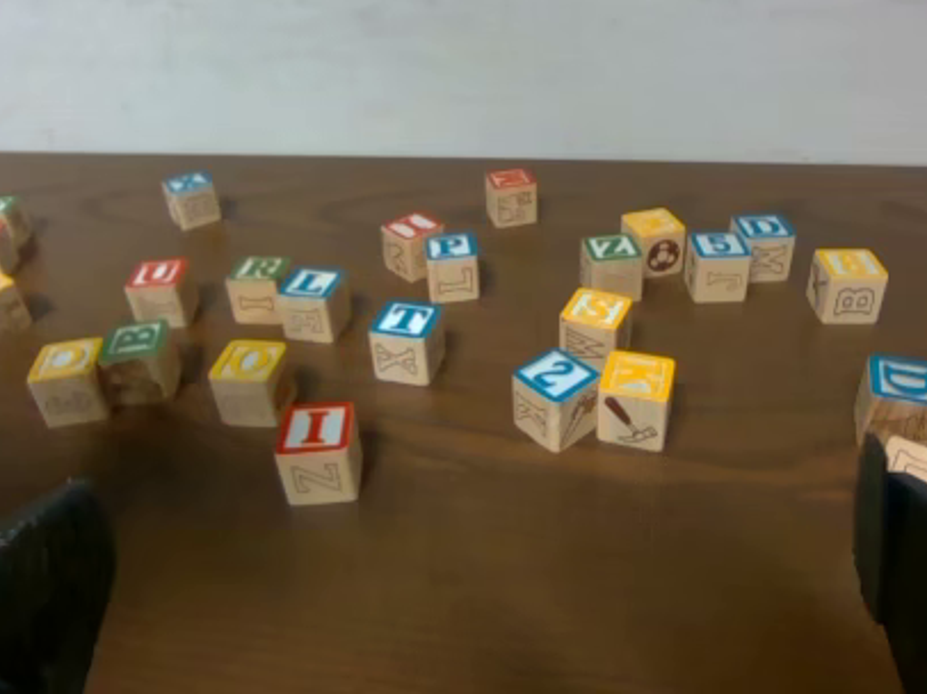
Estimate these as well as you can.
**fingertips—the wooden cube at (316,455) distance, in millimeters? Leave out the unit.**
218

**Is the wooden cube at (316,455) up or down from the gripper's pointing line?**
down

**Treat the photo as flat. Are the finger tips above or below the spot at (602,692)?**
above

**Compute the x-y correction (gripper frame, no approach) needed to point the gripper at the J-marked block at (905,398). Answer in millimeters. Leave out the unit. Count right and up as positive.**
[182, -107]

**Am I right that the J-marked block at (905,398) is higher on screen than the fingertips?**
yes

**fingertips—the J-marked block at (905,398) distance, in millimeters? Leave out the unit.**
288

